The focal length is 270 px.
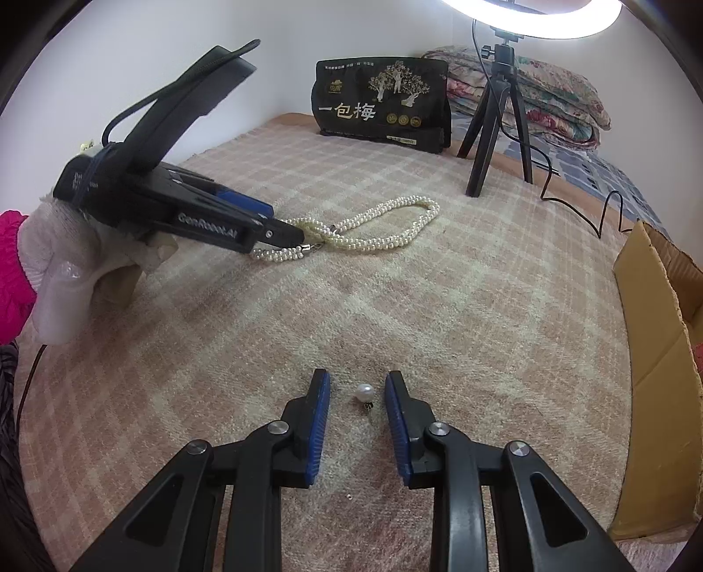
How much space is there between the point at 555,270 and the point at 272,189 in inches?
11.00

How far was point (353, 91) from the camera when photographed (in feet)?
1.096

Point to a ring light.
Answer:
(531, 22)

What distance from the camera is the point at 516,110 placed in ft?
0.728

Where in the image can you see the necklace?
[373, 225]

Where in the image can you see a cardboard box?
(654, 334)

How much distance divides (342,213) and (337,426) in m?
0.172

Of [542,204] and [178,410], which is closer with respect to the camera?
[178,410]

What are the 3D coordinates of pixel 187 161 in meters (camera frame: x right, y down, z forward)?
(-0.307, -0.266, 0.379)

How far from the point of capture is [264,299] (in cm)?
16.0

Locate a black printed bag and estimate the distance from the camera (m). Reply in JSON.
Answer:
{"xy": [382, 105], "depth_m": 0.326}

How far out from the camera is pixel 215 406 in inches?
4.53

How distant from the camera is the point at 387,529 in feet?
0.261

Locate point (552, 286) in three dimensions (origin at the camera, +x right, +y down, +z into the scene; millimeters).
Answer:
(146, -14, 160)

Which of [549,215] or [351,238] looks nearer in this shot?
[351,238]

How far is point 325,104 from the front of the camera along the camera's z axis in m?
0.368

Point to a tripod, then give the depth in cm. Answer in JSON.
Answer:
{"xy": [492, 130], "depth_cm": 22.3}

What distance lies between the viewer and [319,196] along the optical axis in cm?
24.4

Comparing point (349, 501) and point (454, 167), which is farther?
point (454, 167)

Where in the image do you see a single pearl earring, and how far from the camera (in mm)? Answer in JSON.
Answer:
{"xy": [364, 391], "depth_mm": 115}

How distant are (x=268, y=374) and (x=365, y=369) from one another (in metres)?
0.048

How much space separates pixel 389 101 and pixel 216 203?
34.3 cm

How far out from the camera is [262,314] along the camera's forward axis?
6.00 inches
